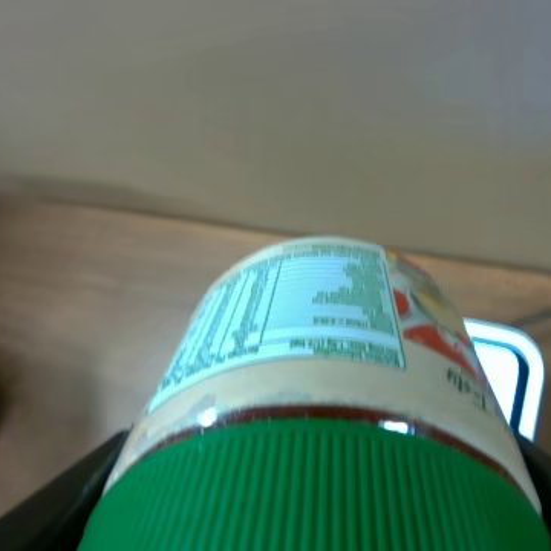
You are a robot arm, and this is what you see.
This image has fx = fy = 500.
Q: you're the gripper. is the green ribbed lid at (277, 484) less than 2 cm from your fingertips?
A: no
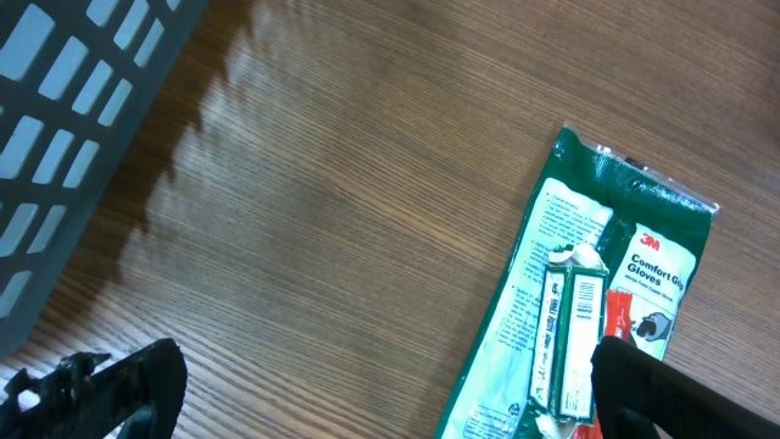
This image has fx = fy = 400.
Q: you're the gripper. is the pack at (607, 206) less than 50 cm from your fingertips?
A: yes
